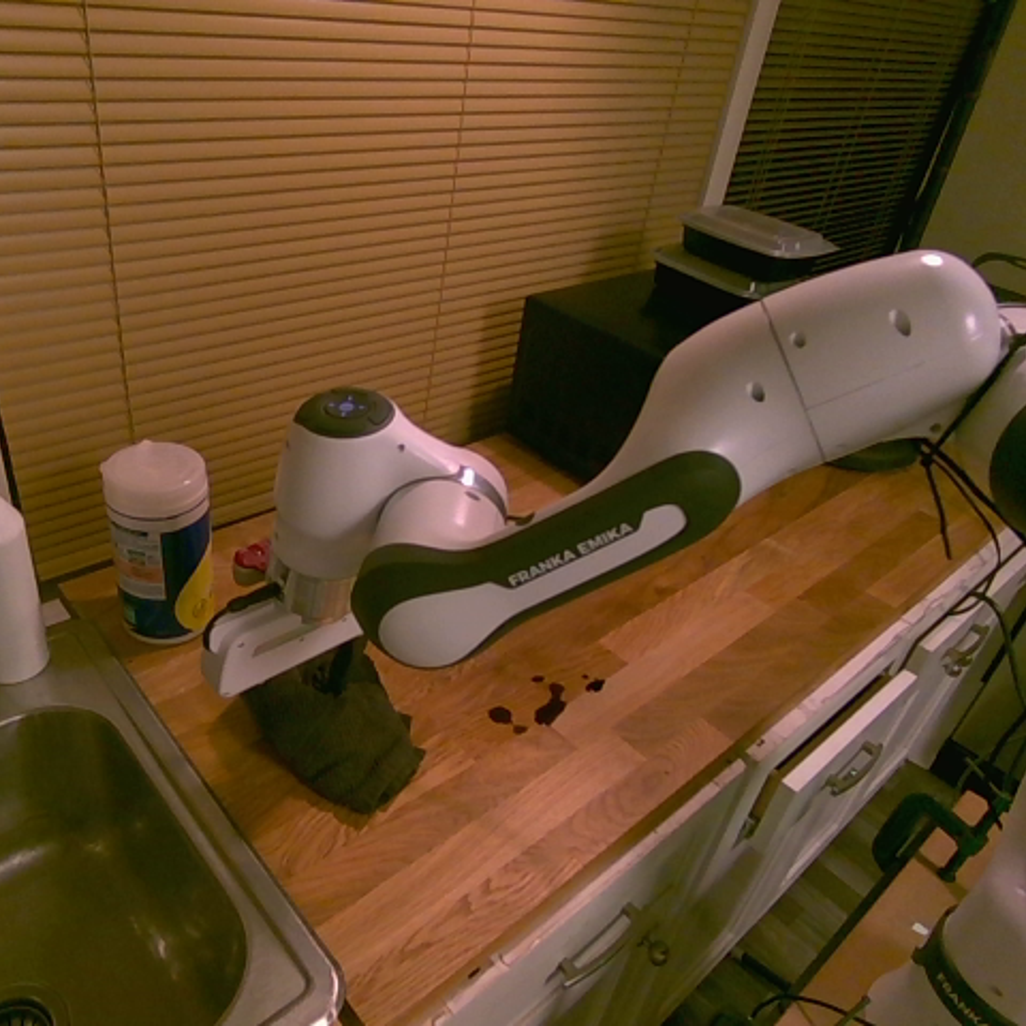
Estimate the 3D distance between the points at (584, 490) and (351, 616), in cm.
29.4
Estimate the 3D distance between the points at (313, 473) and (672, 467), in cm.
24.2
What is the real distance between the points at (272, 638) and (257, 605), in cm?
3.5
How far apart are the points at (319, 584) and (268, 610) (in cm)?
5.5
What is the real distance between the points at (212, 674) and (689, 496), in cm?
40.2
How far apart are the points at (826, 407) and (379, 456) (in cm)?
28.0
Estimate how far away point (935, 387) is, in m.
0.480
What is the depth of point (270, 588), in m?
0.683
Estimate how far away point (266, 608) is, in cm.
69.0
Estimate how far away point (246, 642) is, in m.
0.677
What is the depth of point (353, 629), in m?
0.768
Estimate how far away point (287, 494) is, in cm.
62.8
